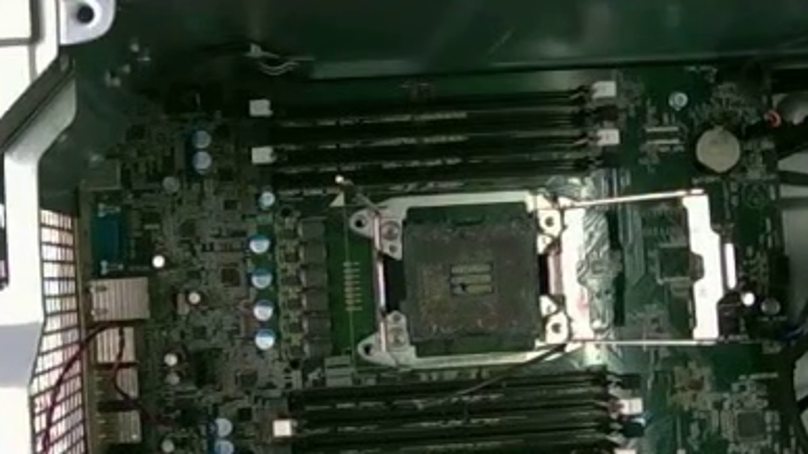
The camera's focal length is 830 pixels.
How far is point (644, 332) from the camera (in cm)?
36.5
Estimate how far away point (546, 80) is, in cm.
36.7
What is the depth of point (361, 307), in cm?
36.1
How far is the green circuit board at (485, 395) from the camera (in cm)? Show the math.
True size ≈ 28.1 cm
Endpoints: (141, 412), (775, 381)
Size in the image = √((775 - 141)² + (412 - 381)²) = 635 px
Distance = focal length × true size / size in the image = 830 × 28.1 / 635 = 36.7 cm
